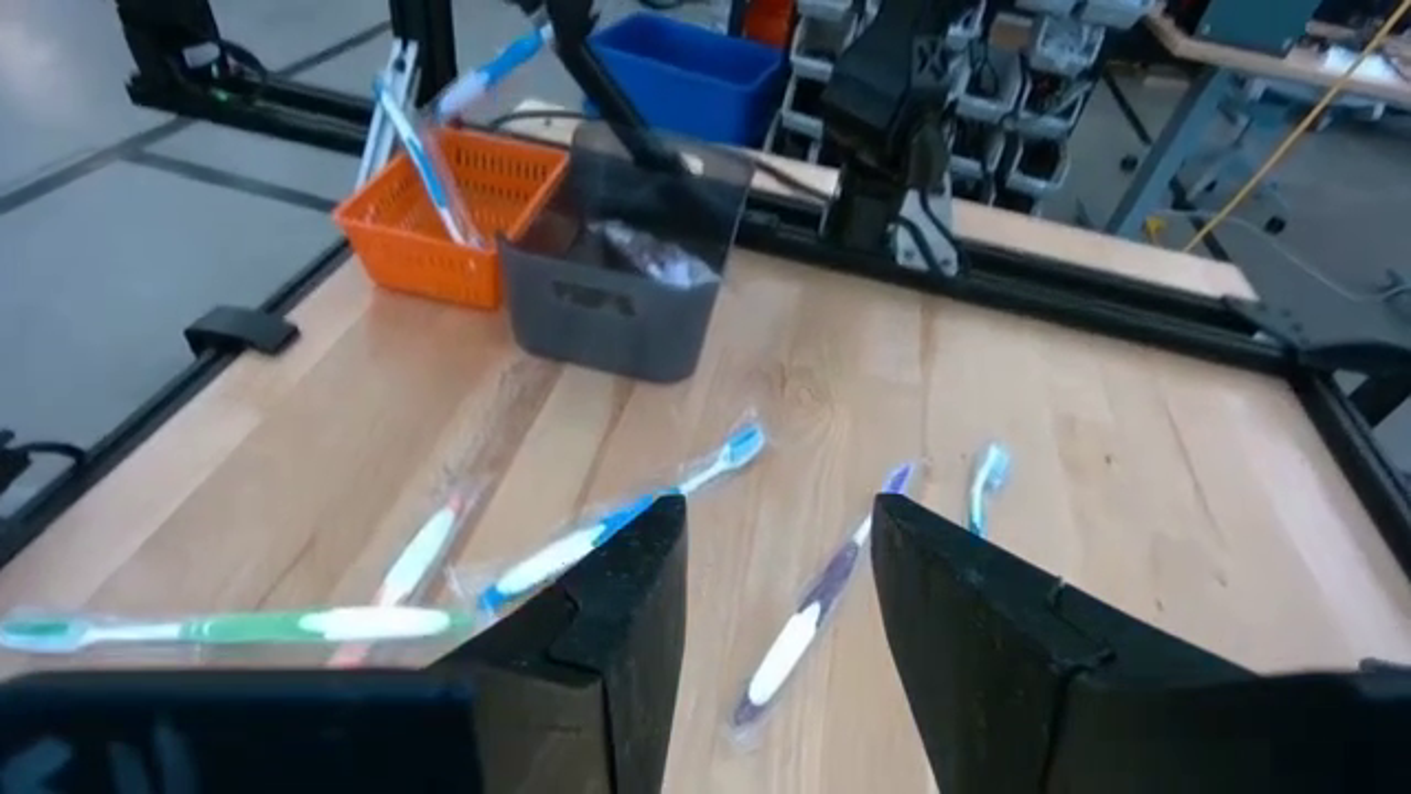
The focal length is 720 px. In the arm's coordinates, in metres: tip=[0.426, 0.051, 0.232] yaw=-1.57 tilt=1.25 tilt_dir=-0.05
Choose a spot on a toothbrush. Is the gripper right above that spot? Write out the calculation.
Toothbrush: pixel (796, 638)
Going straight down, the gripper lands: below the picture
Gap right in the picture ≈ 0.058 m
Gap up in the picture ≈ 0.117 m
Picture right, in the arm's axes = (cos(yaw), sin(yaw)) = (cos(-1.57), sin(-1.57)) = (0.001, -1.000)
Picture up, in the arm's axes = (-sin(yaw), cos(yaw)) = (1.000, 0.001)
Move = gap right × picture right + gap up × picture up = 0.058 × (0.001, -1.000) + 0.117 × (1.000, 0.001) = (0.117, -0.058) m
New position = tip + move = (0.426, 0.051) + (0.117, -0.058) = (0.543, -0.007) m
Length of the move = √(0.117² + (-0.058)²) = 0.131 m
Lined up (within 0.02 m)? 0.131 ≥ 0.02, so no
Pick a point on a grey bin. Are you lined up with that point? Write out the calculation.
Grey bin: pixel (600, 318)
Going straight down, the gripper lands: below the picture
Gap right in the picture ≈ -0.057 m
Gap up in the picture ≈ 0.290 m
Picture right, in the arm's axes = (cos(yaw), sin(yaw)) = (cos(-1.57), sin(-1.57)) = (0.001, -1.000)
Picture up, in the arm's axes = (-sin(yaw), cos(yaw)) = (1.000, 0.001)
Move = gap right × picture right + gap up × picture up = -0.057 × (0.001, -1.000) + 0.290 × (1.000, 0.001) = (0.290, 0.057) m
New position = tip + move = (0.426, 0.051) + (0.290, 0.057) = (0.716, 0.108) m
Length of the move = √(0.290² + 0.057²) = 0.296 m
Lined up (within 0.02 m)? 0.296 ≥ 0.02, so no
